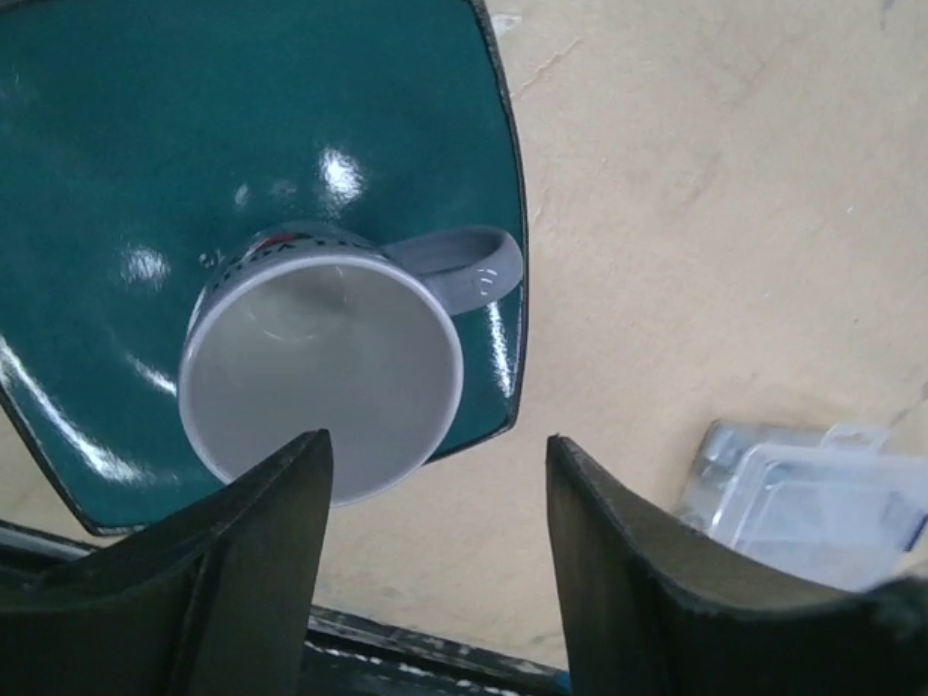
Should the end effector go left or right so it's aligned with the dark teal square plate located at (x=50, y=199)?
Left.
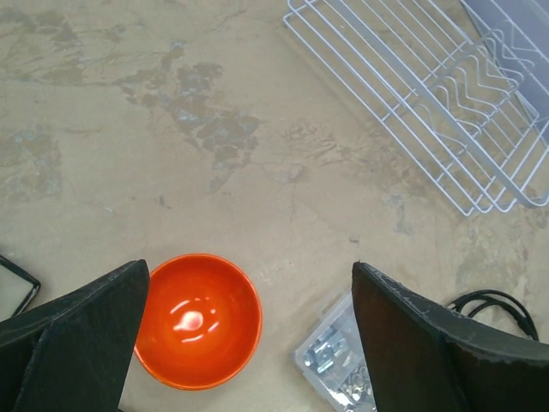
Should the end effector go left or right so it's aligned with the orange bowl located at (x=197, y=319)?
Left.
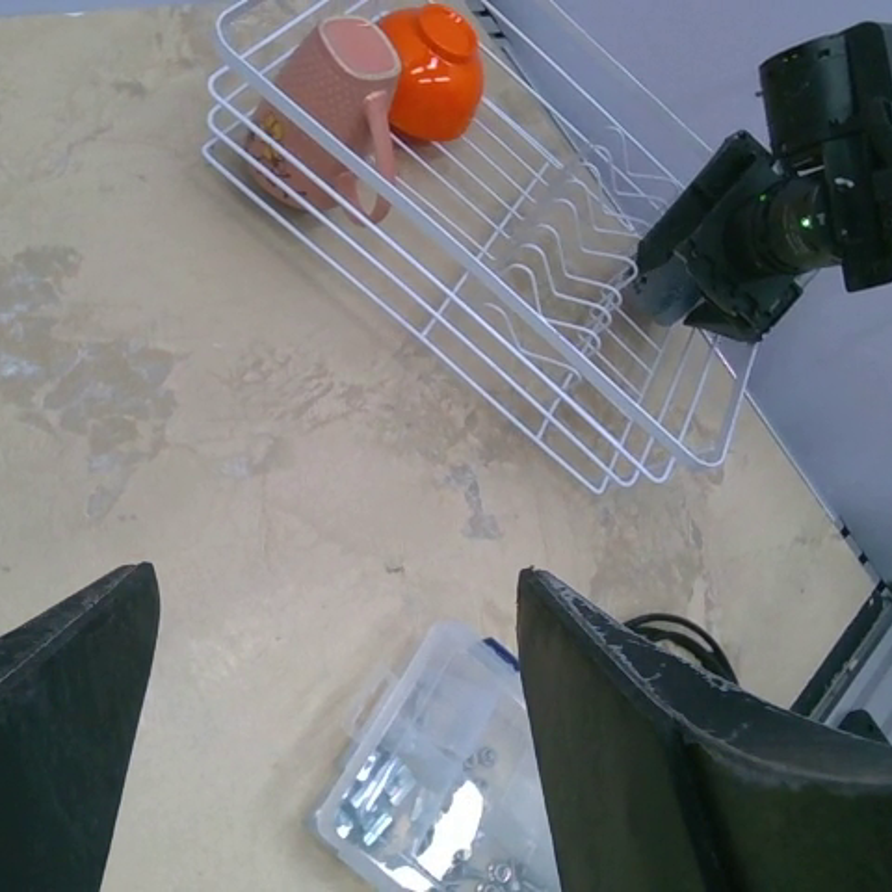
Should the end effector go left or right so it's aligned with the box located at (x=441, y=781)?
Right.
